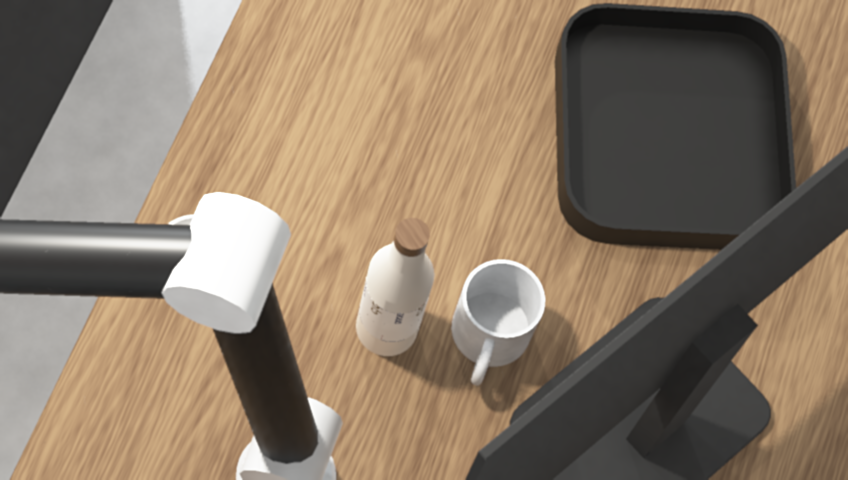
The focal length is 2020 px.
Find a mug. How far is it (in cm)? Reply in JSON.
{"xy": [497, 314], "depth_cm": 197.3}
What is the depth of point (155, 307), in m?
1.940
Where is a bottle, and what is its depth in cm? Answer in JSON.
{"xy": [396, 291], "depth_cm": 180.9}
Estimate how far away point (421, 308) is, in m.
1.856
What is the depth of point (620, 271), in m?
2.010
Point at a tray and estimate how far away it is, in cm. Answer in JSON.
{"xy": [670, 124], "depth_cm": 207.8}
